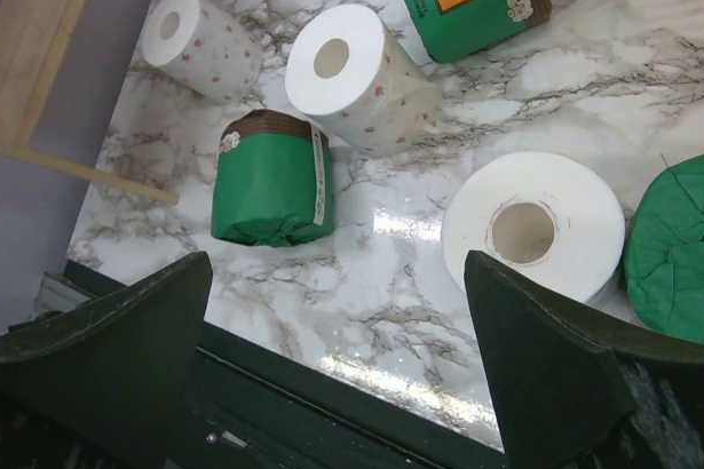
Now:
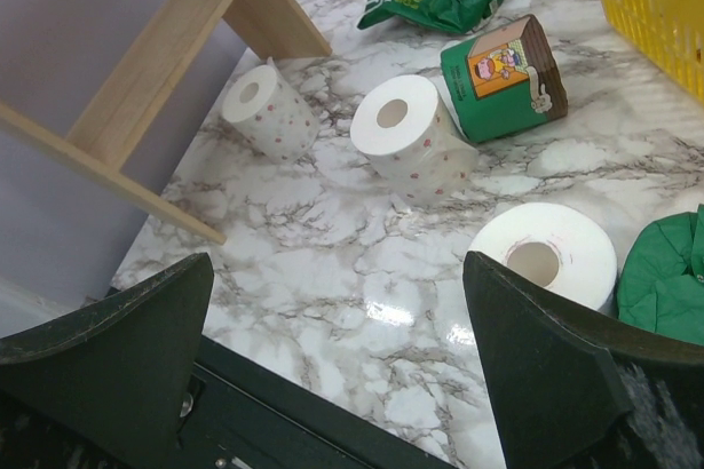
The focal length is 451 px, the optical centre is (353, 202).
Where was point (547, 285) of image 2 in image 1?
[544, 258]
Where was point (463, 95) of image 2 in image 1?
[423, 10]
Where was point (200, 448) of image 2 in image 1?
[189, 423]
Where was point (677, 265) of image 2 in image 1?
[697, 226]
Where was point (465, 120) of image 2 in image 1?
[428, 40]
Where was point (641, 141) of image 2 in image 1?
[640, 45]
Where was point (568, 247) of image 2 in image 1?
[564, 208]
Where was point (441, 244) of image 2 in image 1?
[414, 188]
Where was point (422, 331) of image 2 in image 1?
[403, 288]
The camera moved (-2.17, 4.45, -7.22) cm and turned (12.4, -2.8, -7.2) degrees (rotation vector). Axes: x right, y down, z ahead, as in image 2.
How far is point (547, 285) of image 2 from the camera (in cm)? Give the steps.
Same point in image 1: (544, 258)
Lens distortion: small
Corrected for the turn = (544, 258) rotated by (-12.4, 2.8, 7.2) degrees = (567, 391)
Shift in y = 391 - 285 = 106 px
Pixels from centre = 391 - 202 = 189 px
Depth = (focal length * move down - pixels from centre * move ahead) / shift = (451 * 4.45 - 189 * (-7.22)) / 106 = (2006.95 - (-1364.58)) / 106 = 3371.53 / 106 = 31.8 cm
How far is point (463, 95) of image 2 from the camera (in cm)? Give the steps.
Same point in image 1: (423, 10)
Lens distortion: small
Corrected for the turn = (423, 10) rotated by (-12.4, 2.8, 7.2) degrees = (457, 126)
Shift in y = 126 - 95 = 31 px
Pixels from centre = 126 - 202 = -76 px
Depth = (focal length * move down - pixels from centre * move ahead) / shift = (451 * 4.45 - (-76) * (-7.22)) / 31 = (2006.95 - 548.72) / 31 = 1458.23 / 31 = 47.0 cm
